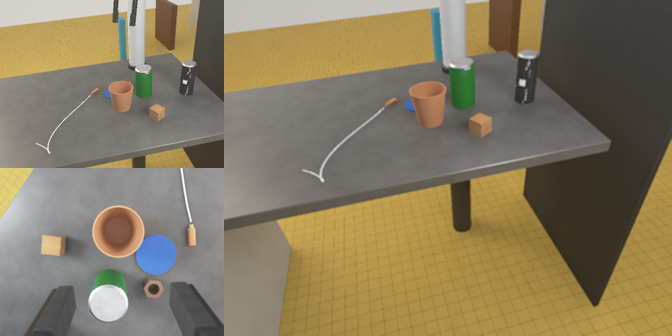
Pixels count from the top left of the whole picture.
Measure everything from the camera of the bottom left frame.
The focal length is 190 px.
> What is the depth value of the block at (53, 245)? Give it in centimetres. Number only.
38.6
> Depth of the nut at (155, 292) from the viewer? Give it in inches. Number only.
16.7
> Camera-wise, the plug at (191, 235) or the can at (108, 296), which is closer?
can
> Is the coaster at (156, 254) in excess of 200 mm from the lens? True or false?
true
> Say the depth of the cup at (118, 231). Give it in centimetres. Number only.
41.4
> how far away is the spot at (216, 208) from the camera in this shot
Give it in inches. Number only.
16.0
